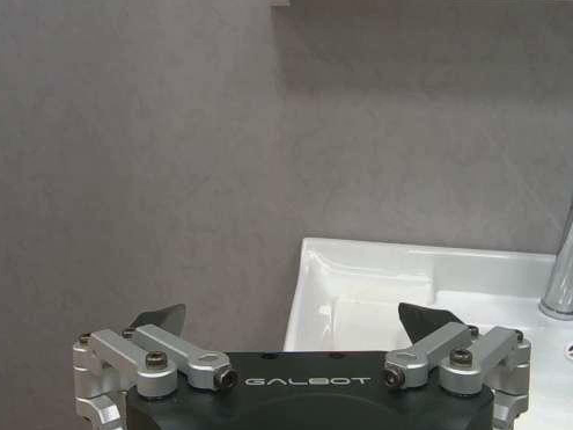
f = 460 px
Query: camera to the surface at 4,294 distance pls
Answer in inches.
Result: around 33.7 inches
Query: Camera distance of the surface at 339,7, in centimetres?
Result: around 66.6 centimetres
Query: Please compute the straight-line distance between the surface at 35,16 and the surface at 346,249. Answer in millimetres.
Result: around 620 millimetres
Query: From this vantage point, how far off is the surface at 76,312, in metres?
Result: around 0.859 metres
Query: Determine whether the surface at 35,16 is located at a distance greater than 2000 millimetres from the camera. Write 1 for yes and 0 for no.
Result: 0
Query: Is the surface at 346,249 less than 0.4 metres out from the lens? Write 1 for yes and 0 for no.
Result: 0
